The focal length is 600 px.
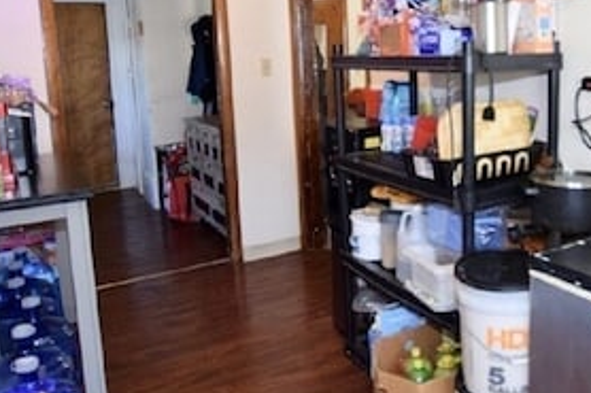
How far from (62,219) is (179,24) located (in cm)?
364

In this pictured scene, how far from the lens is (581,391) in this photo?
1.39m

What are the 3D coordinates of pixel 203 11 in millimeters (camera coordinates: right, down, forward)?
(-773, -1648, 5415)

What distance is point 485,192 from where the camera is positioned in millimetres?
1785

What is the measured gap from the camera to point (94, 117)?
20.1 feet

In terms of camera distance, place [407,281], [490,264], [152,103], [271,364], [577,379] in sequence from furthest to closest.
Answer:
[152,103] → [271,364] → [407,281] → [490,264] → [577,379]

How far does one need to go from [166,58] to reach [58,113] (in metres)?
2.28

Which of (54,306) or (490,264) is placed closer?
(490,264)

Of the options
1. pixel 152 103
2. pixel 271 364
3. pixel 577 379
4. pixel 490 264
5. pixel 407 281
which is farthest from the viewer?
pixel 152 103

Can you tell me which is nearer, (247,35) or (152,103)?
(247,35)

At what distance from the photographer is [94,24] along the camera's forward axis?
6041 millimetres

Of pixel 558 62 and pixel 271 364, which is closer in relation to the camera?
pixel 558 62

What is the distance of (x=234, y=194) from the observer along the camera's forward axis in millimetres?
3972

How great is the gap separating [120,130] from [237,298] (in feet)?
11.1

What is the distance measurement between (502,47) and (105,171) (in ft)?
16.9

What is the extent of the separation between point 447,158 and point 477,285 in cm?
41

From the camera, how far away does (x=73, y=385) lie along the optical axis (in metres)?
2.11

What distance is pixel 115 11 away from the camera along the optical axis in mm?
5981

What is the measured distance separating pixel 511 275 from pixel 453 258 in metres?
0.37

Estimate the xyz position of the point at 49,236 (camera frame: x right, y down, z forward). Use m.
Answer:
(-1.07, 0.16, 3.06)

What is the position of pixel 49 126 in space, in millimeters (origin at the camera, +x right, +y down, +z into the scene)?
(-1250, -399, 3497)

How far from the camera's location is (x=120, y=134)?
630cm

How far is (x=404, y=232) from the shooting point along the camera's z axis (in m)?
2.16
